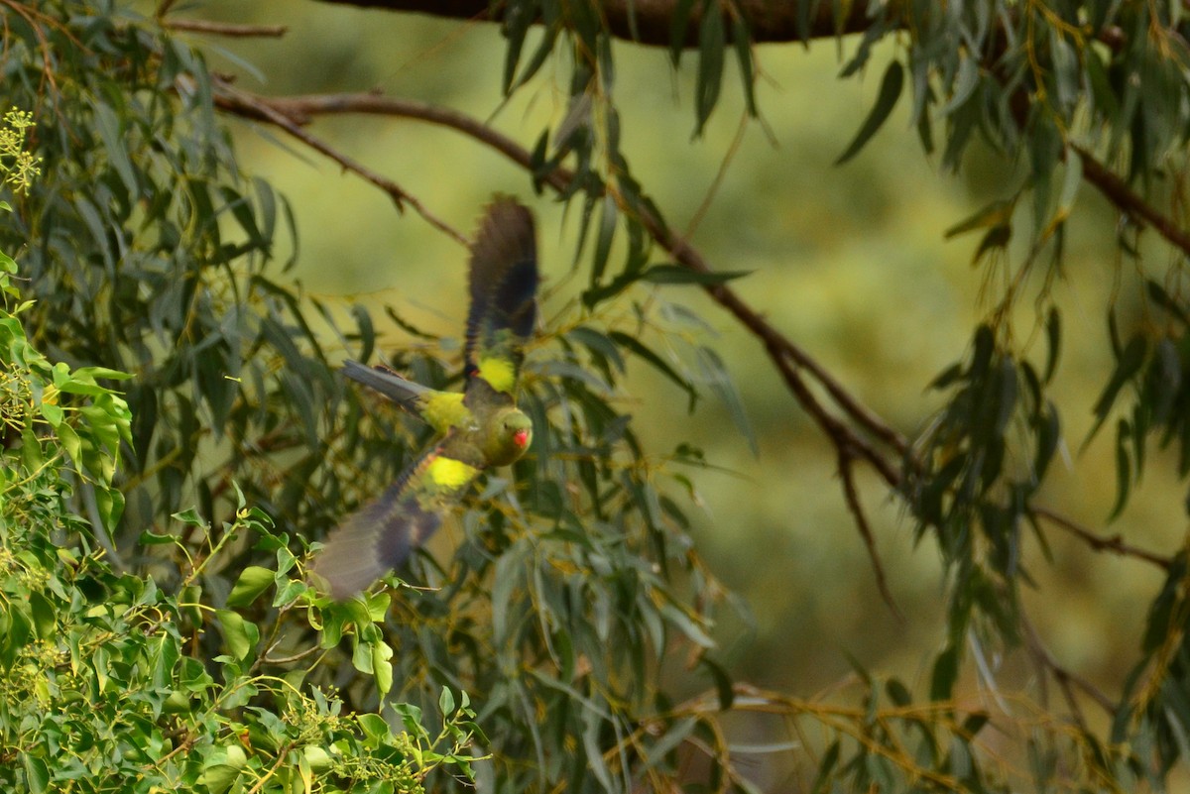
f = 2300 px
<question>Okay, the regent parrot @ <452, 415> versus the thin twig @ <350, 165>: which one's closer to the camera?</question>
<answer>The regent parrot</answer>
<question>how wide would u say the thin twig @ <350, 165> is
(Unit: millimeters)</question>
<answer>10 mm</answer>
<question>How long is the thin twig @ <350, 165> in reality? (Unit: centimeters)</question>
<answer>35.9 cm</answer>
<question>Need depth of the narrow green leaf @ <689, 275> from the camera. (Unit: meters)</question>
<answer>2.459 m</answer>
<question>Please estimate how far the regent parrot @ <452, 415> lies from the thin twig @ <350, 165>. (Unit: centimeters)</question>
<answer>78.3 cm</answer>
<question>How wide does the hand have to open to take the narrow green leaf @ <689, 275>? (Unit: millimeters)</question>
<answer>17 mm</answer>
